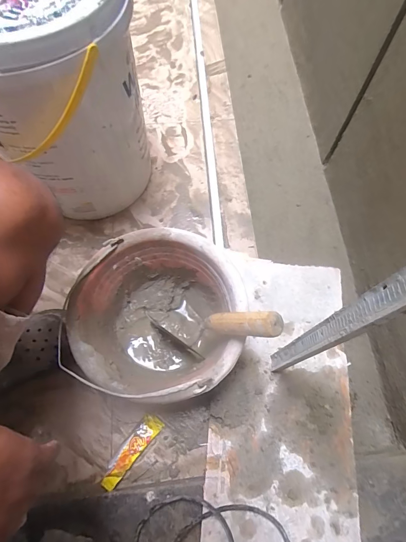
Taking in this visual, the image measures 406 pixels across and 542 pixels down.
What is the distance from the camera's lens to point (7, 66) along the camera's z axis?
0.362m

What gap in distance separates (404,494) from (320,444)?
0.483 ft

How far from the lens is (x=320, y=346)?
36.6 cm

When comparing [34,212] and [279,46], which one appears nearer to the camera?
[34,212]

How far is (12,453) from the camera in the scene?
243 millimetres

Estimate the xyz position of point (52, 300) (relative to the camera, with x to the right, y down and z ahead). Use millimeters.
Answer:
(-292, 58, 631)

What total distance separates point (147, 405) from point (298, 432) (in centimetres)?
25.9

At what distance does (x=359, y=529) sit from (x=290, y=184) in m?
0.675

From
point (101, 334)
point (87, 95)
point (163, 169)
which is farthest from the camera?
point (163, 169)

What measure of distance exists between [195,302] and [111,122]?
0.334m

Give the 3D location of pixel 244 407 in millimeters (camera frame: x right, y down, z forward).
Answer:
(69, 225, 518)

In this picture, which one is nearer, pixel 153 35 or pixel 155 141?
pixel 155 141

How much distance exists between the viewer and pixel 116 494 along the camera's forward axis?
1.623 ft

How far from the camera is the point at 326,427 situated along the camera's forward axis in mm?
510

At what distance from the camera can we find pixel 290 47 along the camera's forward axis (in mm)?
949

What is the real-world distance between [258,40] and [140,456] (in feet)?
3.728

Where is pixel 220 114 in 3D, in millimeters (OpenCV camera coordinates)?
(45, -388, 802)

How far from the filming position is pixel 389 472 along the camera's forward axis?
0.489 meters

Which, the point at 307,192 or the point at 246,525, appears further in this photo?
the point at 307,192

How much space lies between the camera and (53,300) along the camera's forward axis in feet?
2.073

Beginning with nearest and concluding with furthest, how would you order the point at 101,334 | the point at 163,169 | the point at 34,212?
the point at 34,212 < the point at 101,334 < the point at 163,169

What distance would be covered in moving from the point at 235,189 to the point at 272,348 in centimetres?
36.4

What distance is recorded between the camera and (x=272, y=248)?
720 mm
